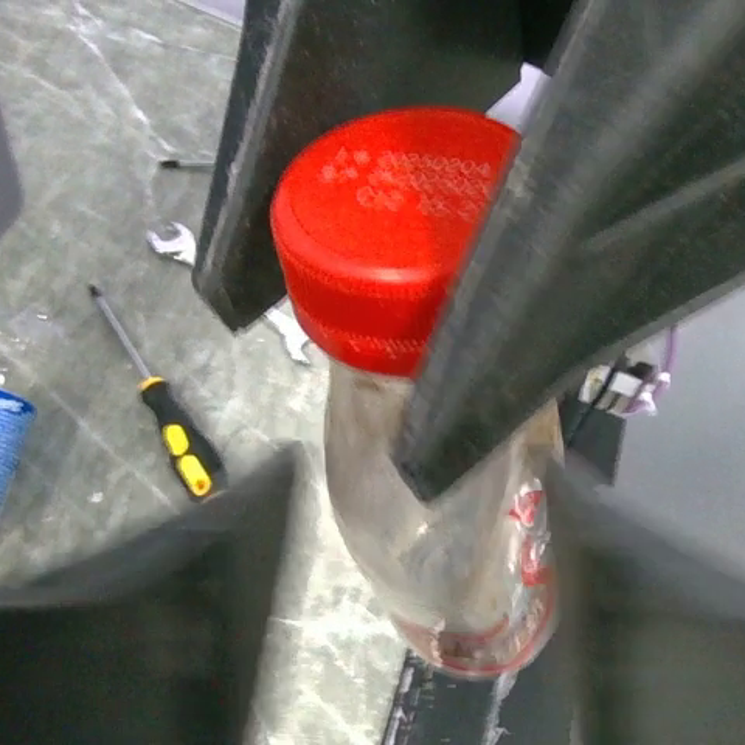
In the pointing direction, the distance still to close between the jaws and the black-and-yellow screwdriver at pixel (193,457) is 15.1 cm.
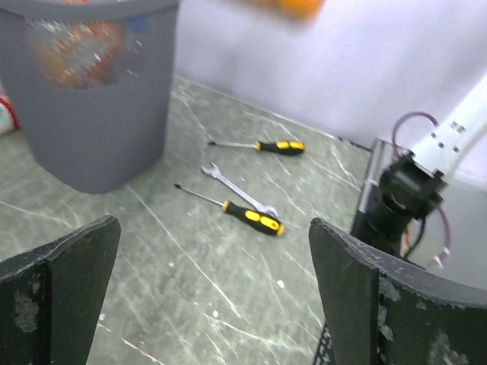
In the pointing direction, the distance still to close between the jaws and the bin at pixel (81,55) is 26.6 cm.
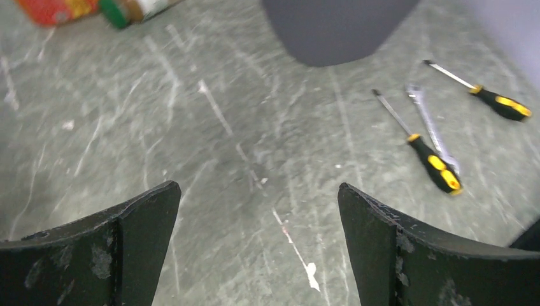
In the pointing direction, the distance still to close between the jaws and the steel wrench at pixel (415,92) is 30.6 cm.
